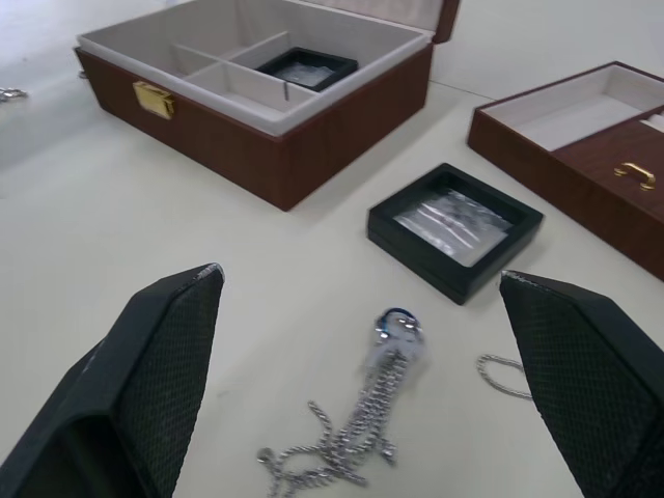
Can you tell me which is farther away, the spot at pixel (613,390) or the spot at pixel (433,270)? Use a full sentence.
Checking the spot at pixel (613,390) against the spot at pixel (433,270), the farther from the camera turns out to be the spot at pixel (433,270).
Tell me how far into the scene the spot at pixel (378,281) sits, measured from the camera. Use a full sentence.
The camera is separated from the spot at pixel (378,281) by 211 millimeters.
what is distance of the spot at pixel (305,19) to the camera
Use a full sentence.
The spot at pixel (305,19) lies at roughly 358 millimeters from the camera.
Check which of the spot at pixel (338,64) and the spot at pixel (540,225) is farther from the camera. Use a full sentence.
Of the pair the spot at pixel (338,64) and the spot at pixel (540,225), the one farther out is the spot at pixel (338,64).
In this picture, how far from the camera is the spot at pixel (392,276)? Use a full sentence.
From the lens, the spot at pixel (392,276) is about 214 millimeters away.
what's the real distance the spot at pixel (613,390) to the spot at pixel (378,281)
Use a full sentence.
The straight-line distance between the spot at pixel (613,390) and the spot at pixel (378,281) is 149 millimeters.
